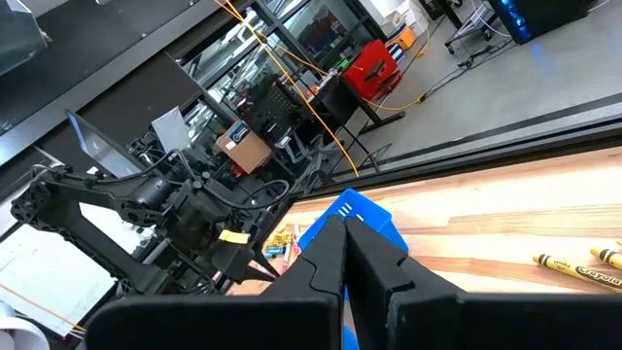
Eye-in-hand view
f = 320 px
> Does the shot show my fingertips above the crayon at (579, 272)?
yes
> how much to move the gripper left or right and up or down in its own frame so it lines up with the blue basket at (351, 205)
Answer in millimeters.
right 40 mm, then down 157 mm
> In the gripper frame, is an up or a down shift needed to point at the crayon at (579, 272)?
down
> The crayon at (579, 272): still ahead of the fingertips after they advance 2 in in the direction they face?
yes
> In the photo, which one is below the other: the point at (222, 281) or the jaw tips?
the point at (222, 281)
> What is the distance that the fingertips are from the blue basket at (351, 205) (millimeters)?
373 mm
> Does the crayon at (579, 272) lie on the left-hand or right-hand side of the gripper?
right
